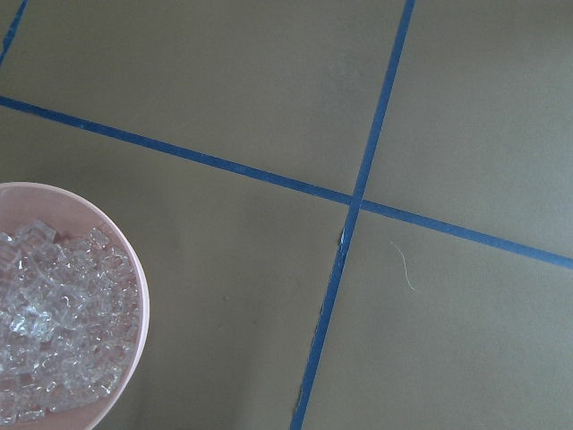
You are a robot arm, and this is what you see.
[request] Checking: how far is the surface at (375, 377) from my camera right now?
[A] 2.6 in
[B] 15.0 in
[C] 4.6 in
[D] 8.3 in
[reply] [B]
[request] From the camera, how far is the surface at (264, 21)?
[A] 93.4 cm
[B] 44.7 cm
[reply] [B]
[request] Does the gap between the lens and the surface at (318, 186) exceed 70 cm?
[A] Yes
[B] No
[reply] [B]
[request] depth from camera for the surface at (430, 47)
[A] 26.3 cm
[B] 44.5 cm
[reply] [B]
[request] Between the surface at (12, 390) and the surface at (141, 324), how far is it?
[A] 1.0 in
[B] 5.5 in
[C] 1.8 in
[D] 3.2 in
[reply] [B]
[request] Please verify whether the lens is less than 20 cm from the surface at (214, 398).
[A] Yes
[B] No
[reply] [B]
